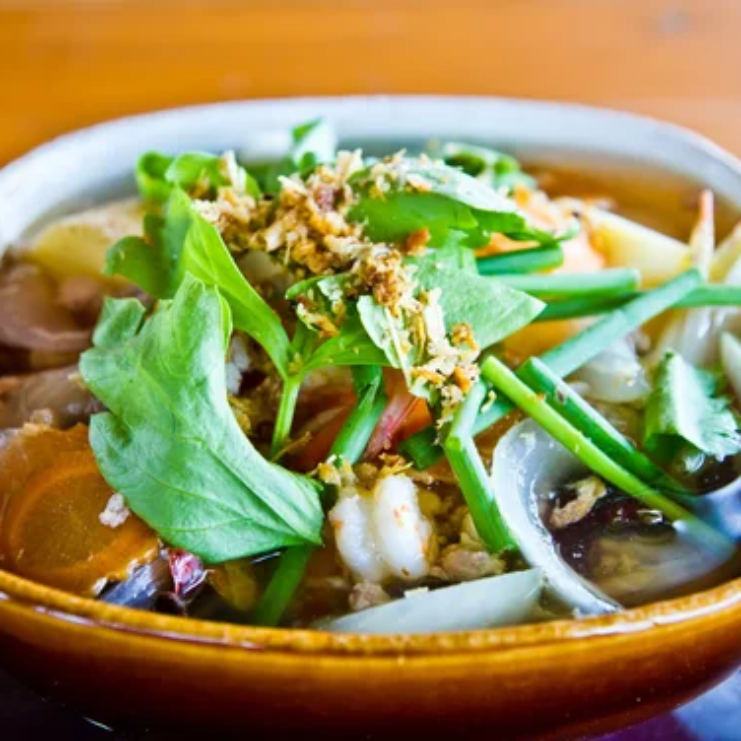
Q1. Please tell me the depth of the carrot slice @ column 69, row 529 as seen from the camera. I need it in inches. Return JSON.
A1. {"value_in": 11.7}

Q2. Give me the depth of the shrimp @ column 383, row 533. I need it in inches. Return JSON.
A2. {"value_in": 11.6}

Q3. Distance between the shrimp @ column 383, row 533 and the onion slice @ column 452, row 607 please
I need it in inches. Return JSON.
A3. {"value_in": 0.8}

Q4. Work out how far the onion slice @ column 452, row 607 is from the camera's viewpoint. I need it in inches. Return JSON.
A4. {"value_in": 11.1}

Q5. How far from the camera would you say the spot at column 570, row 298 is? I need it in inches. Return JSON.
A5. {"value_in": 13.0}

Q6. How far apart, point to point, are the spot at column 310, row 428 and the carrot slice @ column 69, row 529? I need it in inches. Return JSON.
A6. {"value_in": 1.8}

